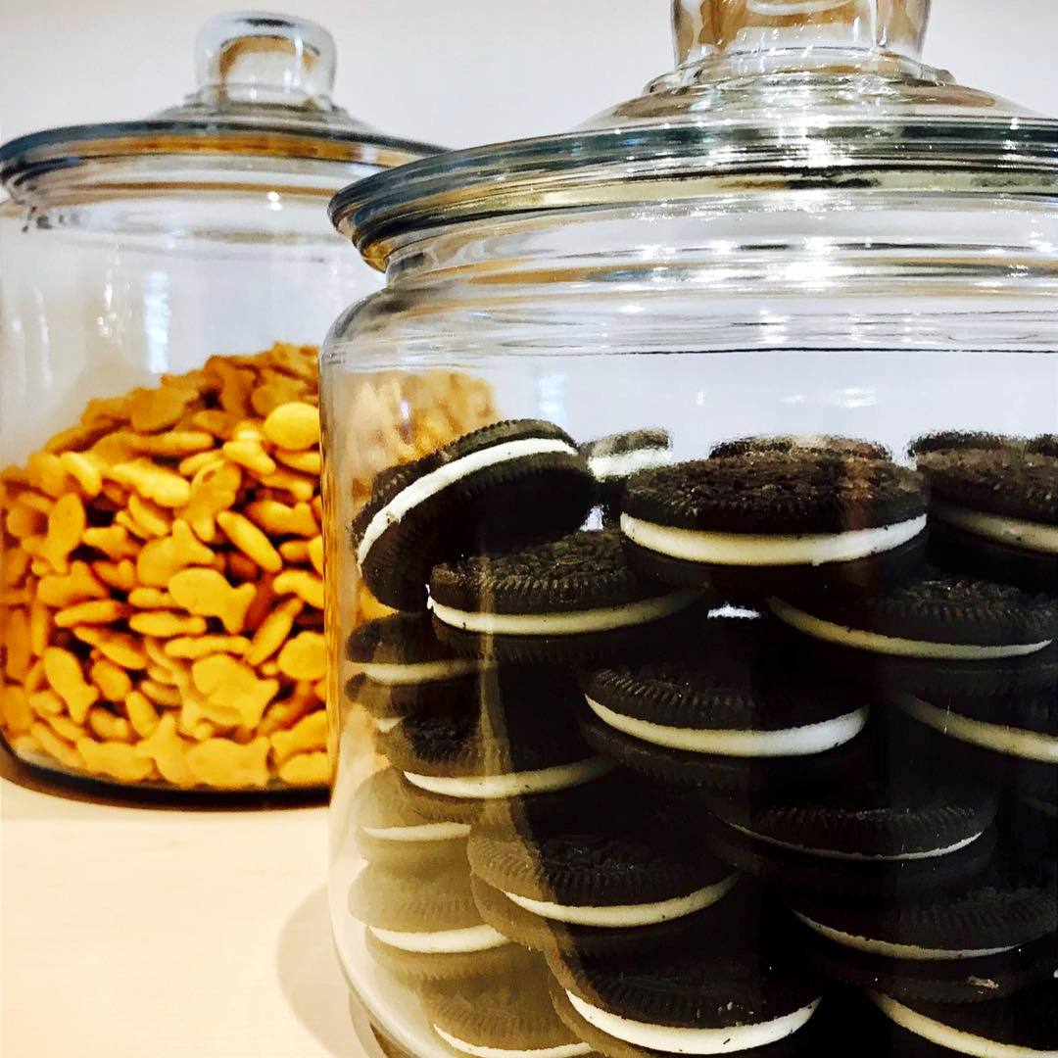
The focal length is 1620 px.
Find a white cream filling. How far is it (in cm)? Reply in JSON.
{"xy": [767, 544], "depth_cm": 24.3}
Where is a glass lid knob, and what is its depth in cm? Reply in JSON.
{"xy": [264, 60], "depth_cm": 41.7}
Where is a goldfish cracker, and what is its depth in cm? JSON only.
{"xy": [213, 597], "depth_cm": 37.2}
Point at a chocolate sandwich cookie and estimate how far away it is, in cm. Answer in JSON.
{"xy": [776, 521], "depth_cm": 24.2}
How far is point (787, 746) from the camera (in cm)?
24.1
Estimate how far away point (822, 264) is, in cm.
26.4
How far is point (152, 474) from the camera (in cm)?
37.7
